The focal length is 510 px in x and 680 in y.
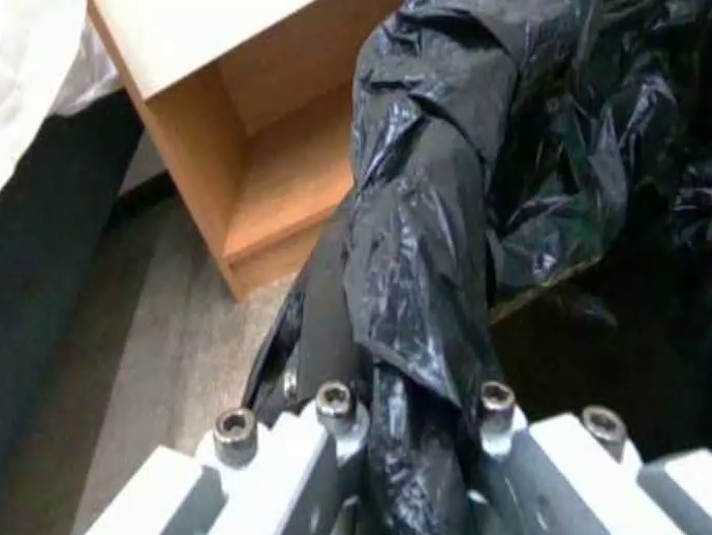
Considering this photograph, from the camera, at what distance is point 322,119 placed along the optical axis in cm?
90.3

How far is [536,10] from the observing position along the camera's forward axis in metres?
0.141

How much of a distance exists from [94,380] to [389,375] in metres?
0.858

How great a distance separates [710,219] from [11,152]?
544 millimetres

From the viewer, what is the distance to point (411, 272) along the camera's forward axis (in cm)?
10.3

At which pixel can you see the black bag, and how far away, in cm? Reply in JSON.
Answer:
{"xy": [450, 178], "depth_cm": 11.7}

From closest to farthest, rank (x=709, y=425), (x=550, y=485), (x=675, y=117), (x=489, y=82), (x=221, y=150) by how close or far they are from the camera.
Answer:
(x=550, y=485) < (x=489, y=82) < (x=675, y=117) < (x=709, y=425) < (x=221, y=150)

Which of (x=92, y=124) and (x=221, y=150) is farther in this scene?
(x=221, y=150)

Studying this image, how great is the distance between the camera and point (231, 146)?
0.899 metres

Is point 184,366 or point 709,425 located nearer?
point 709,425

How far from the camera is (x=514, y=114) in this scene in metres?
0.142

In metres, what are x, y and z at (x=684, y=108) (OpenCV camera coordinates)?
(0.121, -0.044, 0.191)

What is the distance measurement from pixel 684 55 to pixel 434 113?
11.1 cm

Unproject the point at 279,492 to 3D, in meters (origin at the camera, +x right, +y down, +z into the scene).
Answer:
(-0.012, 0.025, 0.075)

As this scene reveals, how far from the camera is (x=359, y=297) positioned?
0.104 metres

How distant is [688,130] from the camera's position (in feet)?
0.647

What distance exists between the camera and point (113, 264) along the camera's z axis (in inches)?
40.86
